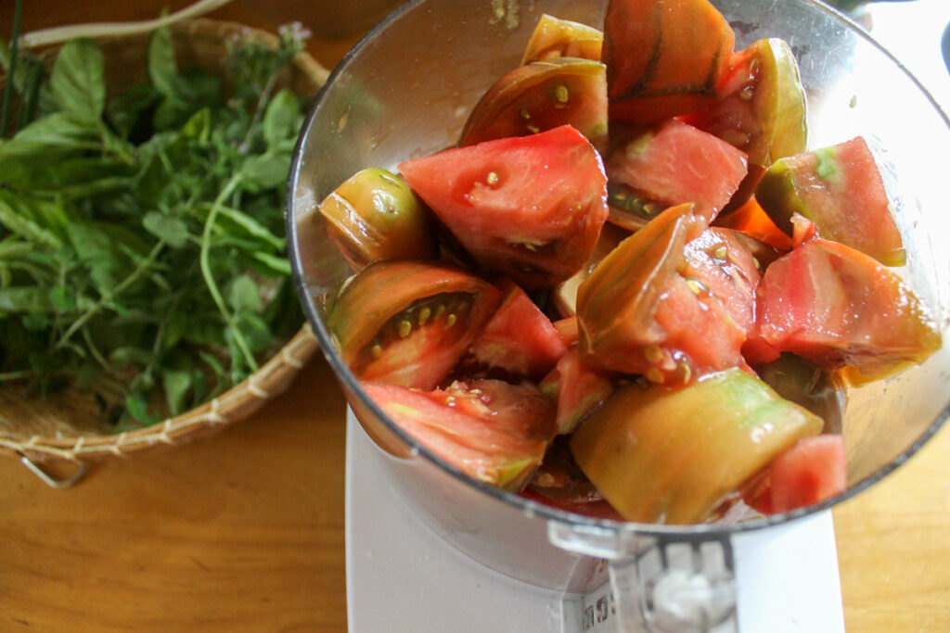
The herb stem @ <211, 276> sits 15 in from the camera.
Of the basil leaf @ <80, 79> and the red tomato wedge @ <519, 203>, the one nearer the lens is the red tomato wedge.
Between the point at <942, 78> and the green tomato wedge @ <685, 444>, the object deeper in the scene is the point at <942, 78>.
